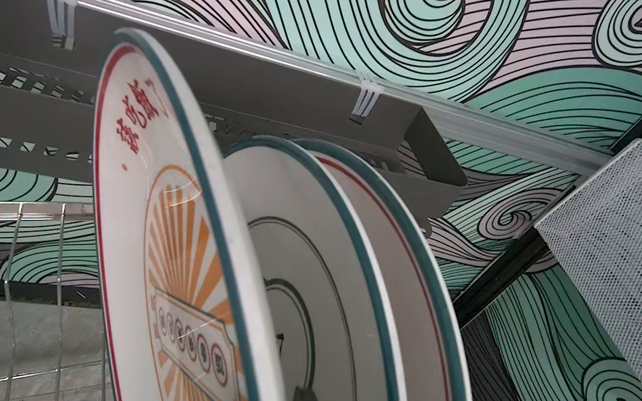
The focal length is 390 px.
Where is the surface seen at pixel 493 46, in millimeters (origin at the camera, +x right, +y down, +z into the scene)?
(178, -151, 425)

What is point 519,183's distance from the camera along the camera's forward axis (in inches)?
22.89

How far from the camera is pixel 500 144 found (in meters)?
0.49

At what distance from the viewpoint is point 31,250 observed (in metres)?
0.49

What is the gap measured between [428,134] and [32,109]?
328mm

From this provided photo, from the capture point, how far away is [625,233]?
0.47 m

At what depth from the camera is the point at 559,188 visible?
60.2 centimetres

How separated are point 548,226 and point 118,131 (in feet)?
1.77

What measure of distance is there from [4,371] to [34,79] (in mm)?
336

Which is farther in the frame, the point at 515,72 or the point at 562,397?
the point at 562,397

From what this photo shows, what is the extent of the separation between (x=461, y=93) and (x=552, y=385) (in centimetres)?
43.4

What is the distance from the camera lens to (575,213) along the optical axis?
1.691 feet

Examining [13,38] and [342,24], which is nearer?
[13,38]

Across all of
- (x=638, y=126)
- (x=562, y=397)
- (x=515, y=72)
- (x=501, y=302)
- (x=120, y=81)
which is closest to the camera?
(x=120, y=81)

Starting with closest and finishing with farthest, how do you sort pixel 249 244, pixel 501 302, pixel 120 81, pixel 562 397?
pixel 249 244, pixel 120 81, pixel 562 397, pixel 501 302

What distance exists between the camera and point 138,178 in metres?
0.16

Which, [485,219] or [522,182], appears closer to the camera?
[522,182]

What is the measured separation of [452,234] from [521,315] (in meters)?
0.17

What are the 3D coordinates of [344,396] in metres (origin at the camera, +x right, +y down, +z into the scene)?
(0.006, 0.050, 0.111)

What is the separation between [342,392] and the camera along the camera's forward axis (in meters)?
0.11

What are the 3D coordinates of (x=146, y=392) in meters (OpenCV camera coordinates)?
(-0.077, 0.080, 0.169)

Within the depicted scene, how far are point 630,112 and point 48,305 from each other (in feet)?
2.57

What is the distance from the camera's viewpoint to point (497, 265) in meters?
0.70
